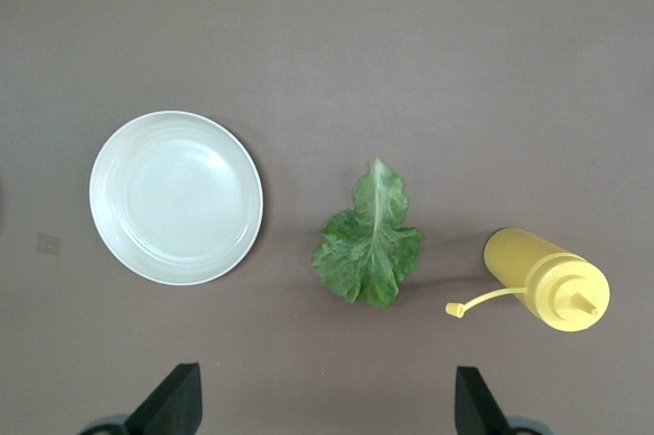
Does reaching the green lettuce leaf with the camera take a longer move than reaching the yellow squeeze bottle at <561, 287>?
=> yes
With only leftward moves allowed in the camera's view, which of the green lettuce leaf or the yellow squeeze bottle at <561, 287> should be moved to close the gap between them?
=> the yellow squeeze bottle
As seen from the camera, a string stretched from the yellow squeeze bottle at <561, 287> to the gripper would run in which direction, left or right?
=> left
Would a student be correct in claiming the camera is closer to the green lettuce leaf than to the yellow squeeze bottle at <561, 287>?
=> no
